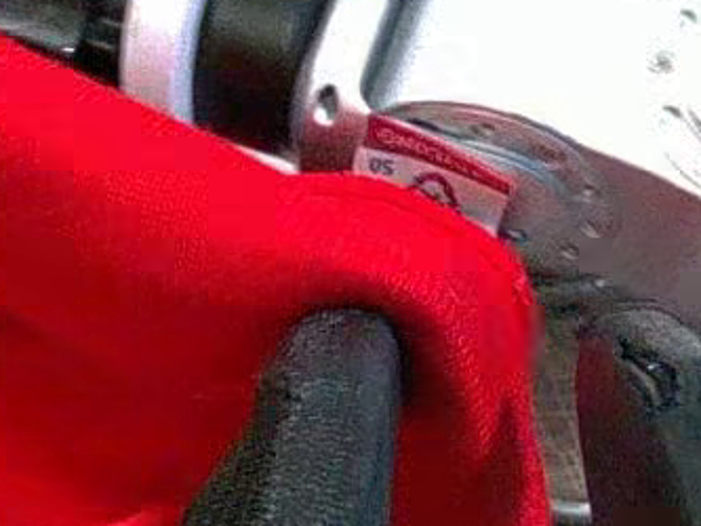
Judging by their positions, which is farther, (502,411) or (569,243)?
(569,243)

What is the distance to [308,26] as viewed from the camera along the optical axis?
0.15 m

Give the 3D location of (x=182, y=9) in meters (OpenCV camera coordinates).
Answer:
(-0.028, -0.043, 0.148)

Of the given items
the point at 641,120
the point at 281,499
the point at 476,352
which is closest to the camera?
the point at 281,499

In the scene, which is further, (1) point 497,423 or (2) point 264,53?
(2) point 264,53

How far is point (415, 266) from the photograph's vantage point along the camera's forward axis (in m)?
0.09

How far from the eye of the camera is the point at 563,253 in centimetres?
15.7

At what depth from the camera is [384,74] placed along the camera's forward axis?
0.491 ft

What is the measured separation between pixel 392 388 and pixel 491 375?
2.0 centimetres

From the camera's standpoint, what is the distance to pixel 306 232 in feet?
0.31

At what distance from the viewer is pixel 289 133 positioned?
160mm

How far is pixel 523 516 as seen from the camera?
0.357ft

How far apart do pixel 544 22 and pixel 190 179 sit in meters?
0.08

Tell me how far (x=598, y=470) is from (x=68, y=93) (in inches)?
3.03

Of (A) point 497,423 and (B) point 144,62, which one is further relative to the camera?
(B) point 144,62

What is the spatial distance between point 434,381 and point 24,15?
106 mm

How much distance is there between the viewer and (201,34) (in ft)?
0.51

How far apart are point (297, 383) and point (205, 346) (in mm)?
31

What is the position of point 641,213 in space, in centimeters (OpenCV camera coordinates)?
(5.0, -0.8, 14.3)

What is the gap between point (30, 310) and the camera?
0.12 metres

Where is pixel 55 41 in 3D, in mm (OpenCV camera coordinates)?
(-51, -38, 151)

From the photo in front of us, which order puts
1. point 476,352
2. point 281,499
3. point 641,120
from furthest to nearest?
point 641,120, point 476,352, point 281,499
